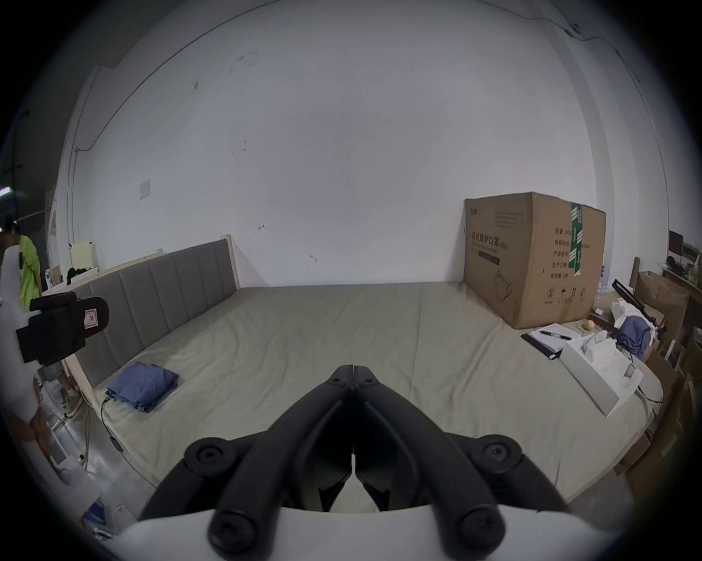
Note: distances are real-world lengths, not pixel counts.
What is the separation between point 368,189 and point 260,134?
80.3 centimetres

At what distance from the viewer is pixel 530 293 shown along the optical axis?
565 millimetres

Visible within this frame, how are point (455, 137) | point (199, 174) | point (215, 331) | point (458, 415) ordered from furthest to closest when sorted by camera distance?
point (199, 174), point (455, 137), point (215, 331), point (458, 415)

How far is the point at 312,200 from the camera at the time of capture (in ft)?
3.786

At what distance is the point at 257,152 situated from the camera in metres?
1.084

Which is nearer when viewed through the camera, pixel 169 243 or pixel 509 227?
pixel 509 227

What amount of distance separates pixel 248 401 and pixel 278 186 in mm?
1158

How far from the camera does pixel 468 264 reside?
1098 millimetres

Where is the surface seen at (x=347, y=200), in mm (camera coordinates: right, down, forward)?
(-20, -459, 1134)

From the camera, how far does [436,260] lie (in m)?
1.178

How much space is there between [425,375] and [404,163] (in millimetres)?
1066

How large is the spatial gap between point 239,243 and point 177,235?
0.698 metres

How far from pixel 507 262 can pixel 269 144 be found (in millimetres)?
1432

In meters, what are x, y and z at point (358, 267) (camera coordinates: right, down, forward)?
(0.047, -0.081, 1.241)

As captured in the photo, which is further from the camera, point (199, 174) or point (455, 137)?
point (199, 174)

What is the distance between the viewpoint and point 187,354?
57.5 cm

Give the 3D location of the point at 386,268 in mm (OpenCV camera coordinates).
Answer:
(212, -74, 1224)

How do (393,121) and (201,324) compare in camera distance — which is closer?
(201,324)

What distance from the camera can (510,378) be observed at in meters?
0.402

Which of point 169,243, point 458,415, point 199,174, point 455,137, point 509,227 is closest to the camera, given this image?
point 458,415

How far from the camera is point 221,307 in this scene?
39.42 inches

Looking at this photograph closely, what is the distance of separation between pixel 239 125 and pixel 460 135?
142.5 centimetres

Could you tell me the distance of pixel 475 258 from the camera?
100.0 centimetres
